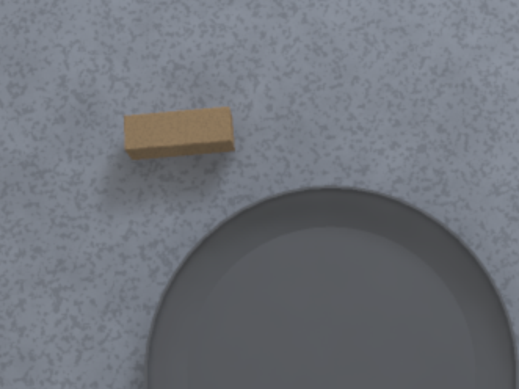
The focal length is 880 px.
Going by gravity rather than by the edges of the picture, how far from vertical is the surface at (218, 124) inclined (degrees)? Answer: 90°.
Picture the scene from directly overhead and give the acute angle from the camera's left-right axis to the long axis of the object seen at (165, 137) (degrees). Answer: 4°.
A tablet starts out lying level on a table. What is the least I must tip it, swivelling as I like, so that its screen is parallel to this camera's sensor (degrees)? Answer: 15°.
